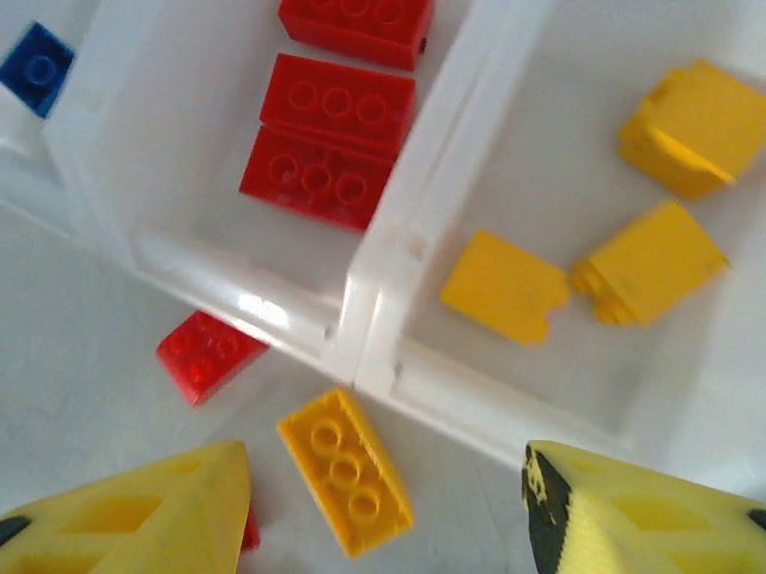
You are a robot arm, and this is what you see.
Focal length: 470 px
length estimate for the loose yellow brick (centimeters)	6.4
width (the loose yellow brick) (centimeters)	3.5
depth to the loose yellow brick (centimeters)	19.8
